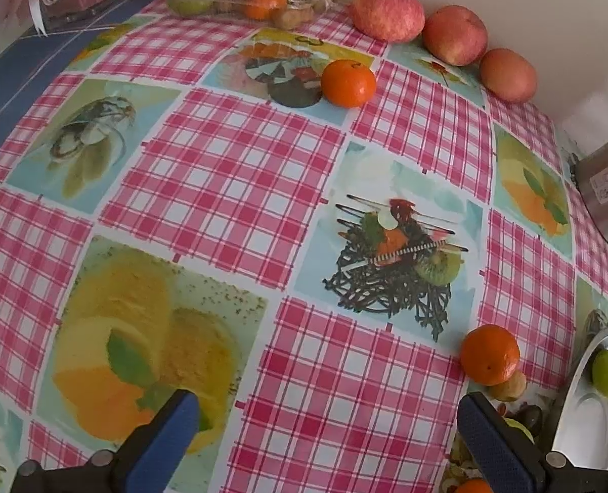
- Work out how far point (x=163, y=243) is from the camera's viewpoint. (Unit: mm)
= 159
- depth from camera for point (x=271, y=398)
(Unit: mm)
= 139
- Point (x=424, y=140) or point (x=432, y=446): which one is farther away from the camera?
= point (x=424, y=140)
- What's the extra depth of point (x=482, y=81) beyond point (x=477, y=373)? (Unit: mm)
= 142
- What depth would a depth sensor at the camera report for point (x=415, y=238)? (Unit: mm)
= 187
